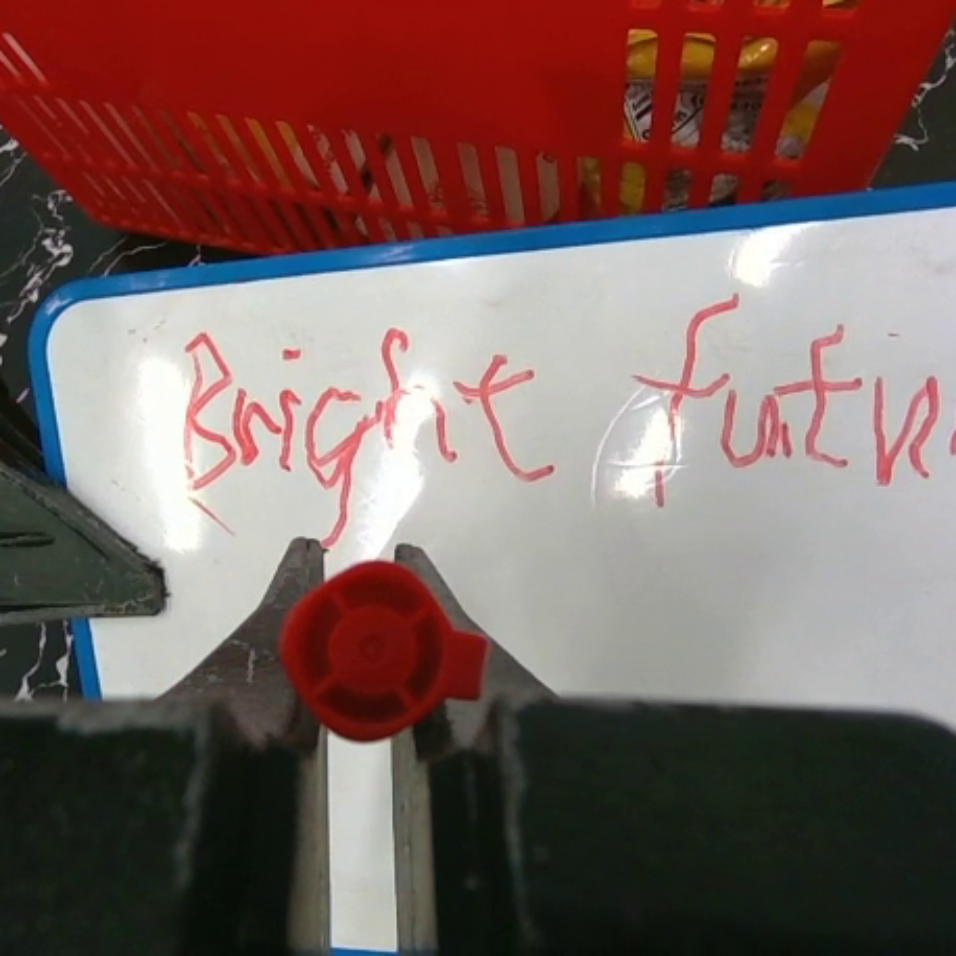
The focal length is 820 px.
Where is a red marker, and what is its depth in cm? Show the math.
Pixel: (366, 650)
Opposite edges: (298, 694), (445, 615)
Apparent size = sqrt((445 - 298)**2 + (694 - 615)**2) = 167 px
True size ~ 1.5 cm
Distance = focal length * true size / apparent size = 820 * 1.5 / 167 = 7.4 cm
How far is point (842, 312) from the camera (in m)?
0.19
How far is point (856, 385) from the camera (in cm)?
19.4
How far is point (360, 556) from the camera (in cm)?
23.1
